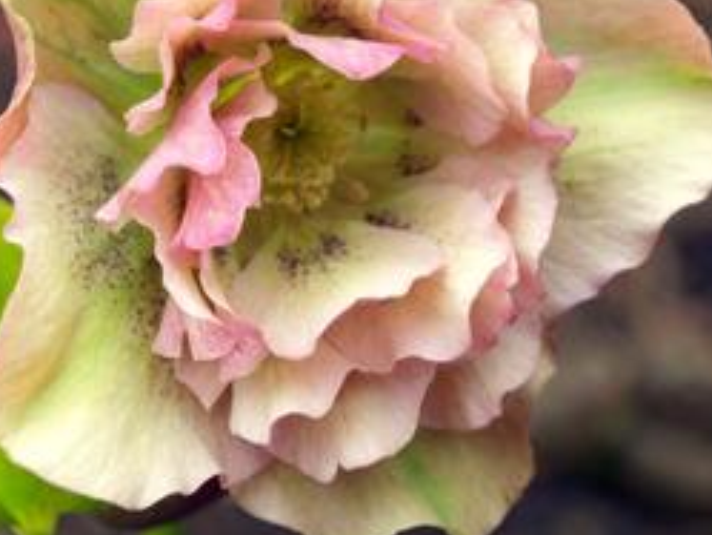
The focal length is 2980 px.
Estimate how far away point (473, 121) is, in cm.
25.5
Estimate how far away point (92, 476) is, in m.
0.24
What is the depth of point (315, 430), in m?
0.25
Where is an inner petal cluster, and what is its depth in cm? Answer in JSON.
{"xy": [344, 193], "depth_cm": 26.4}
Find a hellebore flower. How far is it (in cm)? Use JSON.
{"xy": [318, 141], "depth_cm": 26.3}
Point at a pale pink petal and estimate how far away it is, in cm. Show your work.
Position in the image: (84, 327)
Opposite edges: (41, 84), (118, 504)
Apparent span = √((118 - 41)² + (504 - 84)²) = 427 px
Physical span ≈ 3.5 cm
Depth = focal length × physical span / apparent span = 2980 × 3.5 / 427 = 24.4 cm
